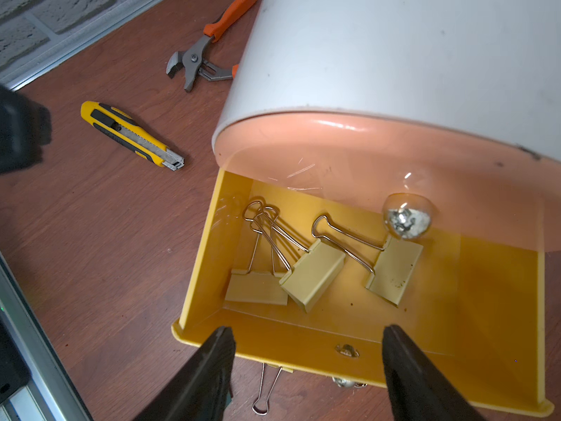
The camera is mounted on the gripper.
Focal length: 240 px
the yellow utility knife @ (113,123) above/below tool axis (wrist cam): 0.042 m up.
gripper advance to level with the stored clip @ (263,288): 0.137 m.
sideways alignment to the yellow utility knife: 0.258 m to the left.
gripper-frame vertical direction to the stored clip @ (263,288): Down.
